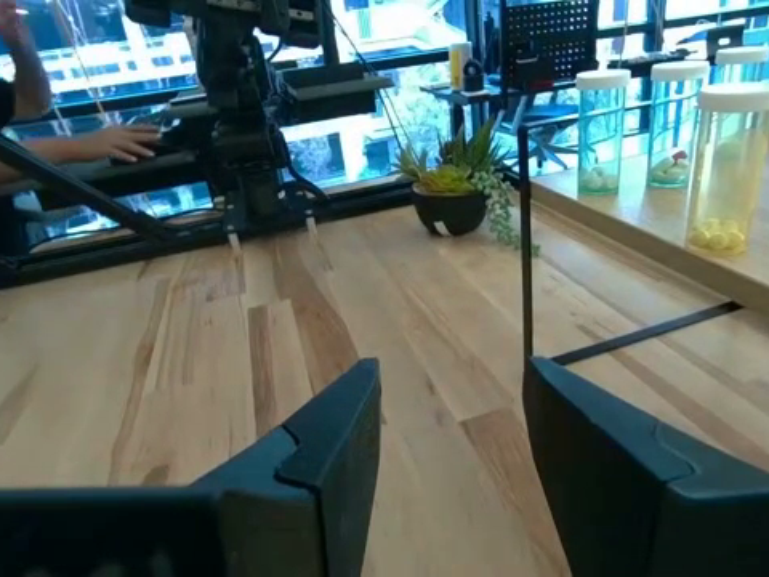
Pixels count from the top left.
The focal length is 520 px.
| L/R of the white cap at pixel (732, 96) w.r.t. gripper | right |
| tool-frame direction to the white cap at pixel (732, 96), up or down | up |
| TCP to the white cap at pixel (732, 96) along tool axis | 0.096 m |
